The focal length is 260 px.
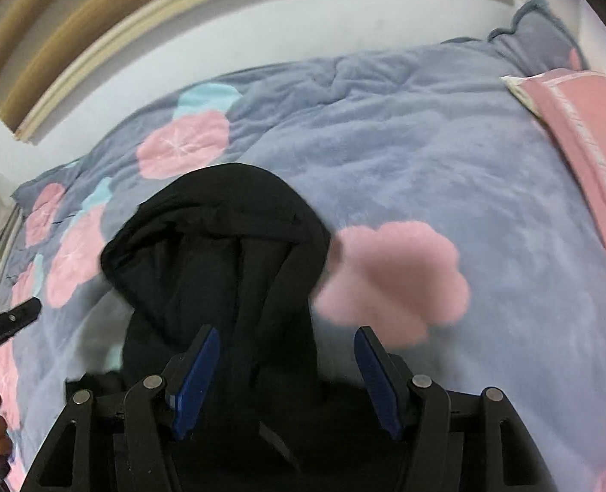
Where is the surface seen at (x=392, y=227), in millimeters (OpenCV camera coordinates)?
(97, -21, 274)

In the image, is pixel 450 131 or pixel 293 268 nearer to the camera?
pixel 293 268

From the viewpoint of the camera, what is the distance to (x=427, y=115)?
0.334 meters

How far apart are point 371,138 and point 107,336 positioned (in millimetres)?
467

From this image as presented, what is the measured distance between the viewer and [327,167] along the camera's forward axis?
0.332 meters

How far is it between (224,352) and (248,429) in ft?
0.246

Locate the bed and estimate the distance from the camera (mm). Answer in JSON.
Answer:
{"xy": [418, 148], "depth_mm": 314}

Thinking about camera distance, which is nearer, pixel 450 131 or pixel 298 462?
pixel 298 462

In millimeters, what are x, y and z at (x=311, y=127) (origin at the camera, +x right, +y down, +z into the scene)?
(15, -179, 369)

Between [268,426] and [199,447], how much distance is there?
0.251 feet

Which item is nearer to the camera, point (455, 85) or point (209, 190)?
point (209, 190)

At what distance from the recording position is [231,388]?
20.2cm

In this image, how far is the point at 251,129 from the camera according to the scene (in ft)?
1.323

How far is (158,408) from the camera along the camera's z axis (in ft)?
0.192

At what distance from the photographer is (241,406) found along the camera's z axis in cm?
19.5

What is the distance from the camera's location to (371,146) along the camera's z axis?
0.332 metres

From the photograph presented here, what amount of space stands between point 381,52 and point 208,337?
1.873ft

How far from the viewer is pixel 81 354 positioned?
277 millimetres

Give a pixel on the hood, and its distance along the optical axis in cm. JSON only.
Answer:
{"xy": [225, 243], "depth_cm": 26.4}
